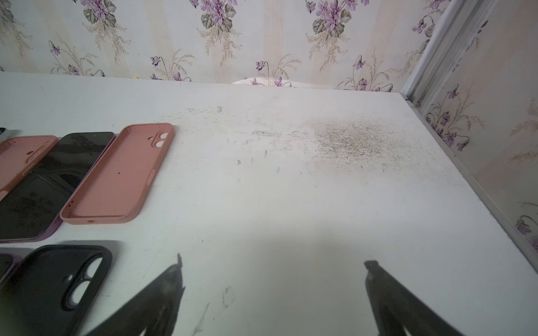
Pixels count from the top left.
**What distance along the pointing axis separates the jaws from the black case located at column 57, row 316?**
1.6 centimetres

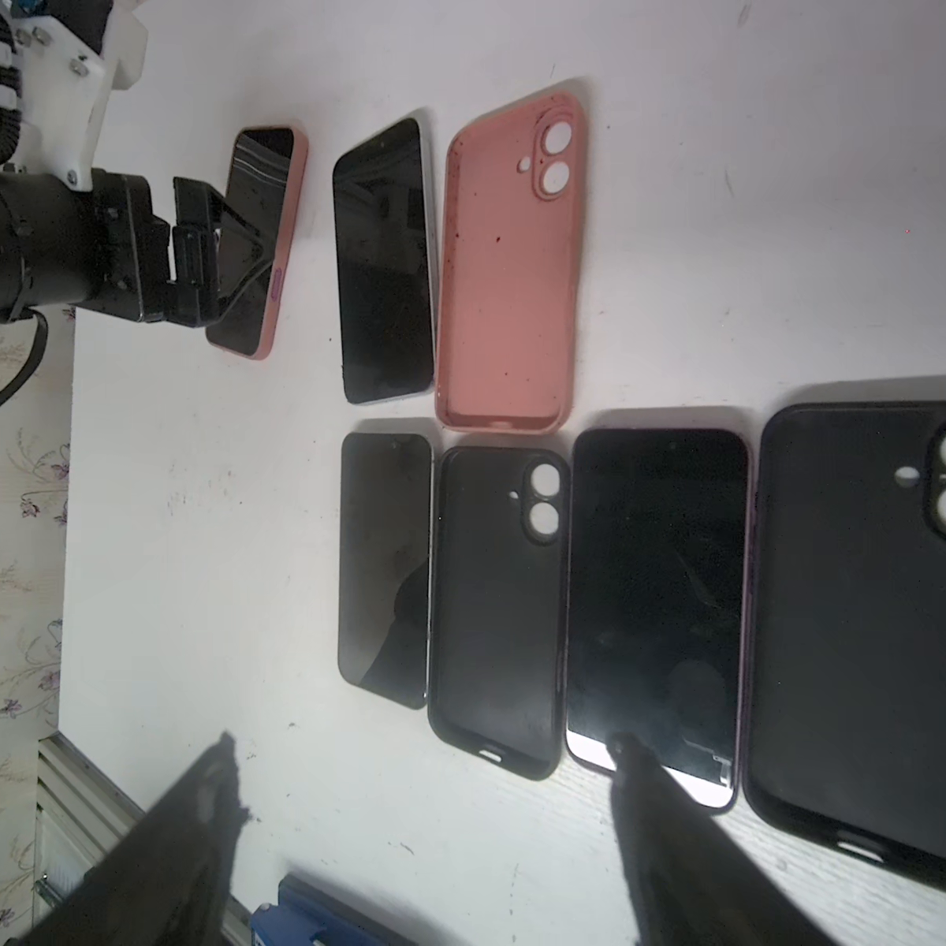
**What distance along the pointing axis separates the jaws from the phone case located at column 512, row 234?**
23.5 centimetres

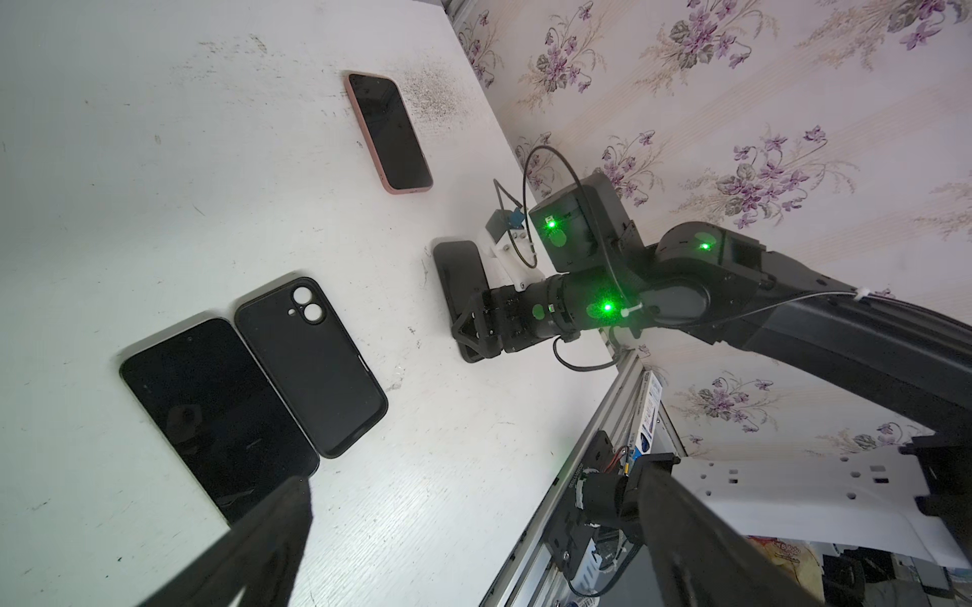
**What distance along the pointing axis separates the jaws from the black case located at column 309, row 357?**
19.6 centimetres

